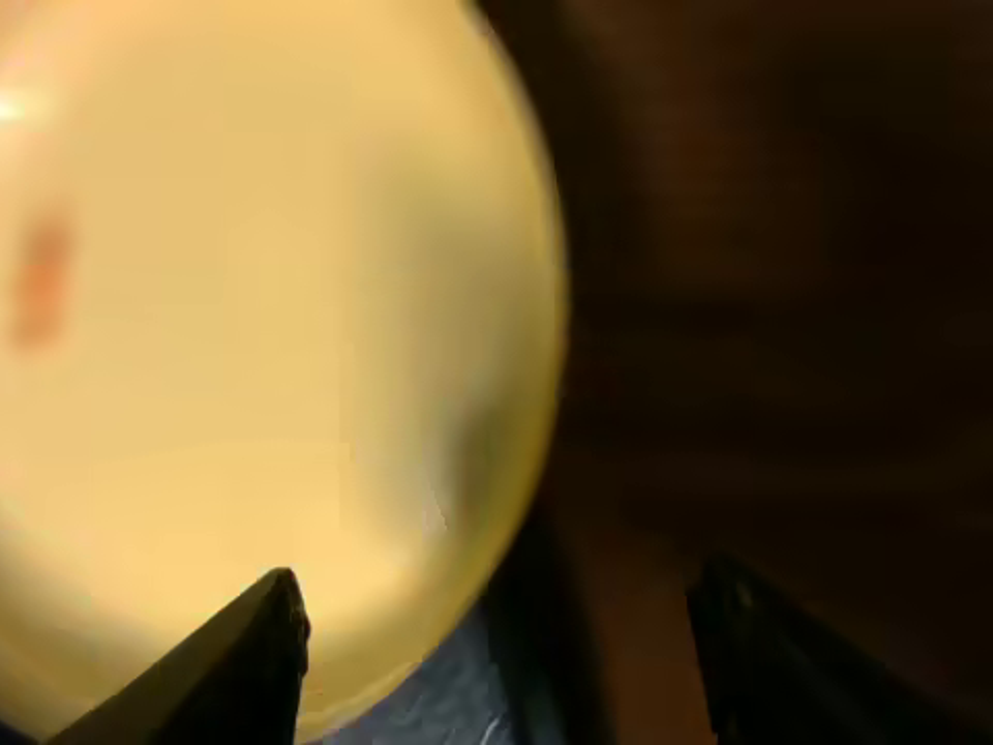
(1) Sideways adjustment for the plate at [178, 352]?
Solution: Left: 7.9 cm.
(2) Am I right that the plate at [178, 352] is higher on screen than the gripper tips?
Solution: Yes.
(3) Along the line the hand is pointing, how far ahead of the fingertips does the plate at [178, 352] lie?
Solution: Around 8.6 cm.
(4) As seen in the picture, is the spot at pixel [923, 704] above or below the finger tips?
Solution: Below.
